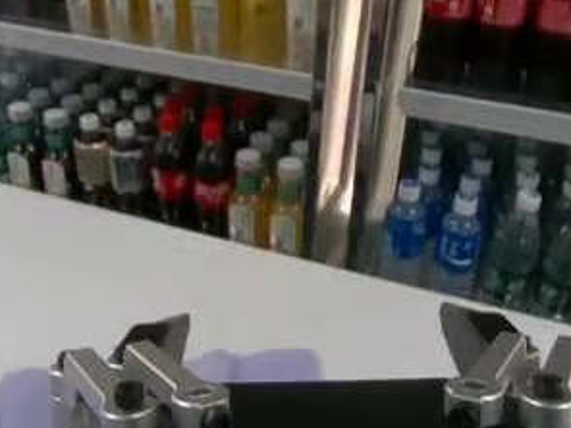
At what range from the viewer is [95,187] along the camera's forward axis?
42.82 inches

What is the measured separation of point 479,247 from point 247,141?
0.408m

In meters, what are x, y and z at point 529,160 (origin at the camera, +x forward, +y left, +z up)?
(0.962, -0.377, 0.083)

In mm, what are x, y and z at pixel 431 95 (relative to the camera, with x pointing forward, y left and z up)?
(815, -191, 156)

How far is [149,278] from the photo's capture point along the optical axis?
0.357 metres

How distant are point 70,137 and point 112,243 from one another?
786 millimetres

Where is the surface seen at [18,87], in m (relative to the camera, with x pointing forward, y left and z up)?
(1.175, 0.497, 0.236)

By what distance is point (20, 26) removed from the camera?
3.389 ft

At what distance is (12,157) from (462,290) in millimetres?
792

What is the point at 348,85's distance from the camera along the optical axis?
752 millimetres

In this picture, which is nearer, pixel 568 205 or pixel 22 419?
pixel 22 419

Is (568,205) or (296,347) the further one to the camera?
(568,205)

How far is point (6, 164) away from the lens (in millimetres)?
1156

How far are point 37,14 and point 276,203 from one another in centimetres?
49.2

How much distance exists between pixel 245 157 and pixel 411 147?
0.923 feet

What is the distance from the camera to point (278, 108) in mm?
1126

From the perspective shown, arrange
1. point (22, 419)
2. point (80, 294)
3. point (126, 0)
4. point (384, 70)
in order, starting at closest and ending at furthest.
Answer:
point (22, 419) < point (80, 294) < point (384, 70) < point (126, 0)

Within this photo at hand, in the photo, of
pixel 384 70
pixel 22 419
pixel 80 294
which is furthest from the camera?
pixel 384 70

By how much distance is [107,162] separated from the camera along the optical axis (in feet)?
3.471

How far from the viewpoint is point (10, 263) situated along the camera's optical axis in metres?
0.363

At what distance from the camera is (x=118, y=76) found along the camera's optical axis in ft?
4.120

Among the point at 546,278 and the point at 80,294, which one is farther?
the point at 546,278

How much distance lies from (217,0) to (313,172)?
0.293 m
